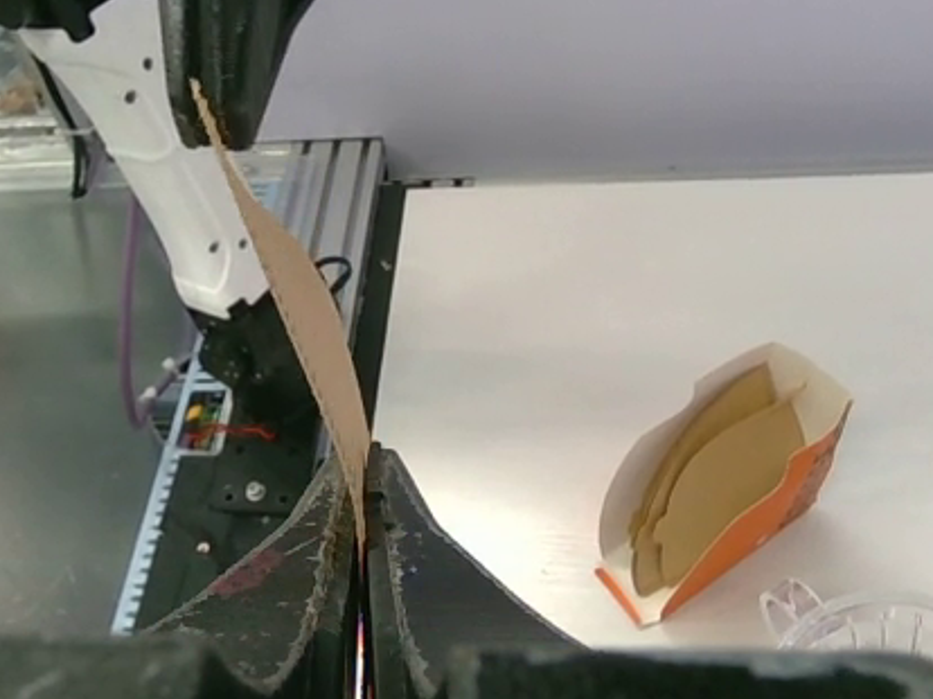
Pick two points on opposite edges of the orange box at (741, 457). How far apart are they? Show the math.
Actual size ≈ 18.4 cm
Endpoints: (609, 585), (826, 375)
Size in the image = √((826 - 609)² + (585 - 375)²) = 302 px
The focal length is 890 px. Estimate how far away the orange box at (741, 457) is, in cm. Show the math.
Depth = focal length · actual size / size in the image = 890 · 18.4 / 302 = 54.2 cm
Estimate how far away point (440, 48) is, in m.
0.780
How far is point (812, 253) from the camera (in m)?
0.705
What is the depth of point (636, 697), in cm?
3.3
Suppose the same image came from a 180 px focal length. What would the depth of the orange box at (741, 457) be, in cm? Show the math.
Depth = focal length · actual size / size in the image = 180 · 18.4 / 302 = 11.0 cm
